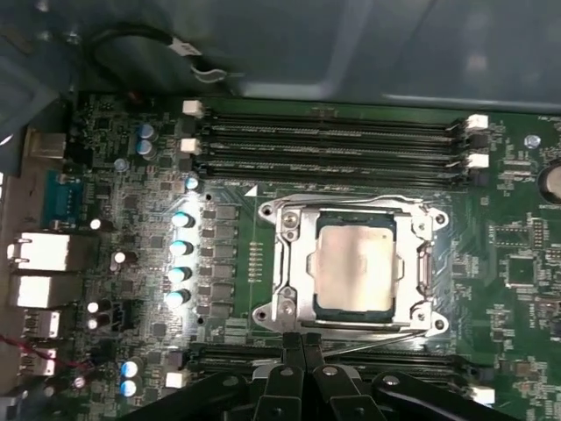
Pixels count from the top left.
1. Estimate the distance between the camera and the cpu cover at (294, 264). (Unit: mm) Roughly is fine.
180
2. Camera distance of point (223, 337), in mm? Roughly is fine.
183
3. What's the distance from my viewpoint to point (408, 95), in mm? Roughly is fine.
186
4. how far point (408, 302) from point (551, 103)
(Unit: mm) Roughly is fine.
133
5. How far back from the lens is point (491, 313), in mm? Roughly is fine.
184
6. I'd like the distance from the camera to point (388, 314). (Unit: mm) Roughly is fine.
178
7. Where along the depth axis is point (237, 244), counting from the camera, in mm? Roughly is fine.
187
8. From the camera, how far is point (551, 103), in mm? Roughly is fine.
187
